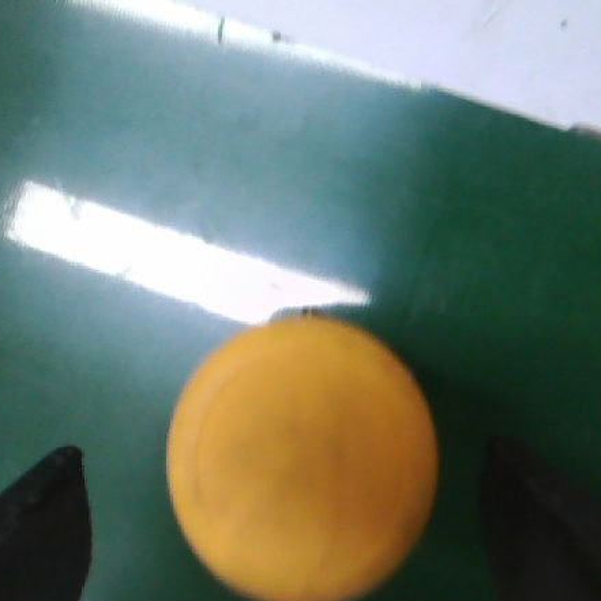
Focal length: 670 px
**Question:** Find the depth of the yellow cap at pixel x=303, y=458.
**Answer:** 112 millimeters.

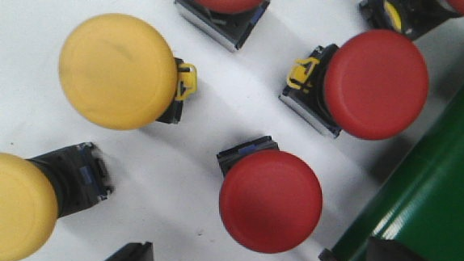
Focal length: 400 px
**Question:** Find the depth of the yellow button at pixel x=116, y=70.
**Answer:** 131 millimeters.

